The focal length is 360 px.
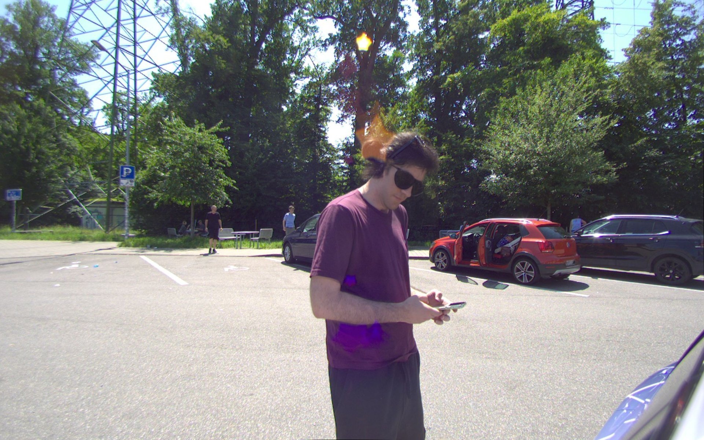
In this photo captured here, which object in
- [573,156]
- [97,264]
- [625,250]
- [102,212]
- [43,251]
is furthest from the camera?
[102,212]

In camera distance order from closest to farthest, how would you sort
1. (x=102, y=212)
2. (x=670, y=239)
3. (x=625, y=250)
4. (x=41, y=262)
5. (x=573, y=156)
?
(x=670, y=239), (x=625, y=250), (x=41, y=262), (x=573, y=156), (x=102, y=212)

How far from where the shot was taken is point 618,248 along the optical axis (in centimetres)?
927

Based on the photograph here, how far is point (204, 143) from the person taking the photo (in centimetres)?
1792

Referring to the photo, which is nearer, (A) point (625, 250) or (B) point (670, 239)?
(B) point (670, 239)

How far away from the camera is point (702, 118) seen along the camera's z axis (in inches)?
875

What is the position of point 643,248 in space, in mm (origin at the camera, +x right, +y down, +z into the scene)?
(7206, 775, 8855)

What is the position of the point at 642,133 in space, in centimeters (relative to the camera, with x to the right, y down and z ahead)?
(1763, -475, 2178)

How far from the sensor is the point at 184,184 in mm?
17546

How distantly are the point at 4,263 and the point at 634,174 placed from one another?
27551mm

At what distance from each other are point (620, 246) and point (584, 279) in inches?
59.2

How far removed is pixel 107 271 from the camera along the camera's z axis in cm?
962

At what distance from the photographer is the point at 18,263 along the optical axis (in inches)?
437

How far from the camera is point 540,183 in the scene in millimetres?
17442

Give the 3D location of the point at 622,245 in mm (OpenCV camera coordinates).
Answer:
(6897, 716, 9132)

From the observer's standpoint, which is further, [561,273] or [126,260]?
[126,260]

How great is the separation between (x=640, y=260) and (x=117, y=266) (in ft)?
45.9

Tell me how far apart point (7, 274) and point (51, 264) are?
1801mm

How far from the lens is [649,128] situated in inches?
855

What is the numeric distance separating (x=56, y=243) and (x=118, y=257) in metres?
8.38

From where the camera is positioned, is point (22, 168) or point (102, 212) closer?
point (22, 168)

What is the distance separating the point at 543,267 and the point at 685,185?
904 inches

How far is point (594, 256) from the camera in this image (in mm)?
9630
